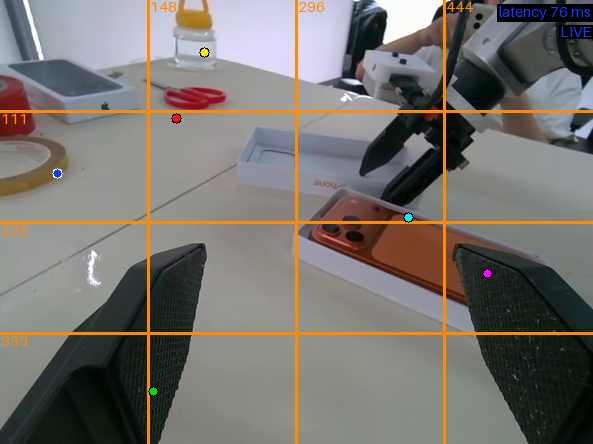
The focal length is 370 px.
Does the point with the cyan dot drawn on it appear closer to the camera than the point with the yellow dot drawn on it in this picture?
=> yes
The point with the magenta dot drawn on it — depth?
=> 85 millimetres
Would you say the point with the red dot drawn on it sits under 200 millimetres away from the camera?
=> no
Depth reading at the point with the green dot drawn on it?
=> 68 millimetres
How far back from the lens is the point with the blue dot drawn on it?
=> 336 millimetres
